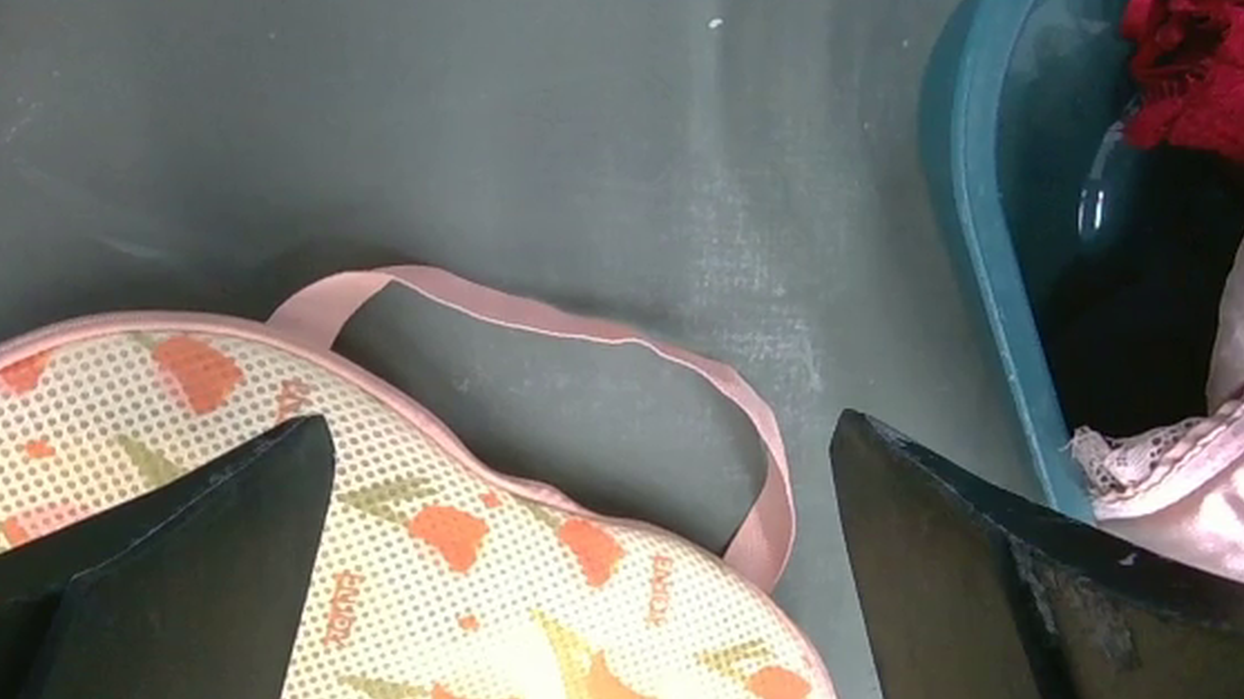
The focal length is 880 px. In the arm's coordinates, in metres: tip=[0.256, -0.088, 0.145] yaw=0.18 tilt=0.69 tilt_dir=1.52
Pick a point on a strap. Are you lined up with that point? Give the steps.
Strap: pixel (588, 329)
Spot straight below the gripper: (505, 304)
Offset right in the picture ≈ 0.027 m
Offset up in the picture ≈ -0.009 m
Picture right, in the arm's axes = (cos(yaw), sin(yaw)) = (cos(0.18), sin(0.18)) = (0.984, 0.179)
Picture up, in the arm's axes = (-sin(yaw), cos(yaw)) = (-0.179, 0.984)
Move = offset right · picture right + offset up · picture up = 0.027 · (0.984, 0.179) + (-0.009) · (-0.179, 0.984) = (0.028, -0.004) m
Target = tip + move = (0.256, -0.088) + (0.028, -0.004) = (0.284, -0.092) m
Length of the move = √(0.028² + (-0.004)²) = 0.028 m
Lined up (within 0.02 m)? 0.028 ≥ 0.02, so no
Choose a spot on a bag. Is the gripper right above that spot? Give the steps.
Bag: pixel (514, 680)
Spot straight below the gripper: (505, 304)
Offset right in the picture ≈ -0.003 m
Offset up in the picture ≈ -0.107 m
Picture right, in the arm's axes = (cos(yaw), sin(yaw)) = (cos(0.18), sin(0.18)) = (0.984, 0.179)
Picture up, in the arm's axes = (-sin(yaw), cos(yaw)) = (-0.179, 0.984)
Move = offset right · picture right + offset up · picture up = -0.003 · (0.984, 0.179) + (-0.107) · (-0.179, 0.984) = (0.016, -0.106) m
Target = tip + move = (0.256, -0.088) + (0.016, -0.106) = (0.272, -0.194) m
Length of the move = √(0.016² + (-0.106)²) = 0.107 m
Lined up (within 0.02 m)? 0.107 ≥ 0.02, so no
